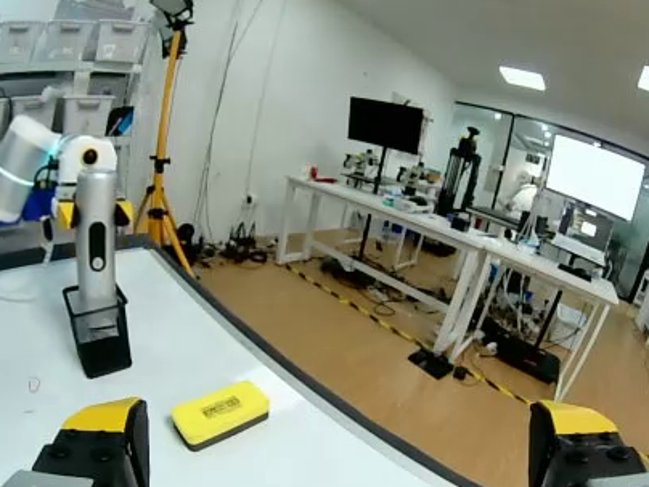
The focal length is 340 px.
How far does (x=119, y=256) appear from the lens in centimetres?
67.5

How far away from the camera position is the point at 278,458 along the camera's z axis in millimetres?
300

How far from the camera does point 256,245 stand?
122.87 inches

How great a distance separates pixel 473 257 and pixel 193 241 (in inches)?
83.76

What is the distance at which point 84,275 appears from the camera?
317mm

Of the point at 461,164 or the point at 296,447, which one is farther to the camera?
the point at 461,164

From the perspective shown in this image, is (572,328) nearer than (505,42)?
Yes

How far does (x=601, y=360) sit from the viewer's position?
1.97 metres

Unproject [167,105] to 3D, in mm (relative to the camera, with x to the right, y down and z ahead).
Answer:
(-886, -784, 1657)

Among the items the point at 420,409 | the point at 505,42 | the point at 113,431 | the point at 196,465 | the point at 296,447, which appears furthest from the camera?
the point at 505,42

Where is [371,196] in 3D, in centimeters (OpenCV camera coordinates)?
(32.2, -32.0, 229.0)

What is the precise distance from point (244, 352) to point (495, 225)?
3152 mm

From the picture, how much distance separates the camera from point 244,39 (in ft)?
7.92

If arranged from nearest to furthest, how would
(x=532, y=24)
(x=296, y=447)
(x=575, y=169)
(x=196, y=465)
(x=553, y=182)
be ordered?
(x=196, y=465), (x=296, y=447), (x=575, y=169), (x=553, y=182), (x=532, y=24)

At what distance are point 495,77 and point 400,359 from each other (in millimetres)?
4453

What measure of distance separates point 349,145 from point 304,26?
148.9cm

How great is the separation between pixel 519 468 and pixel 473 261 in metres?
1.09

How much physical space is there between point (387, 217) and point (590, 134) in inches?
181.44

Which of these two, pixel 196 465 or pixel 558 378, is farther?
pixel 558 378

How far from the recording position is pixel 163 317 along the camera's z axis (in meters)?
0.50

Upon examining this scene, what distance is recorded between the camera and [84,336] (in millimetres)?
316

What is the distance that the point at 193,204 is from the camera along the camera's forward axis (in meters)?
2.64

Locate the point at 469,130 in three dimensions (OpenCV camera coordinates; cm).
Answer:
(187.5, -148.8, 396.5)
